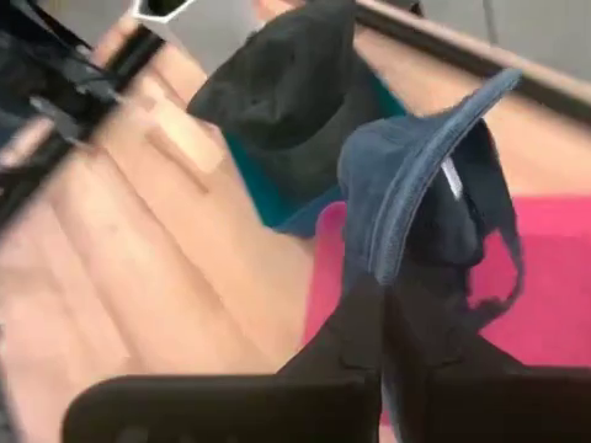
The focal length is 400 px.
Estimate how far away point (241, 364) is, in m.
0.438
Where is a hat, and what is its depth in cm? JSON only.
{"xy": [288, 97], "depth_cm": 39.2}
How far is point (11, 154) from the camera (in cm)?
76.9
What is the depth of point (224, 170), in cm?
54.9
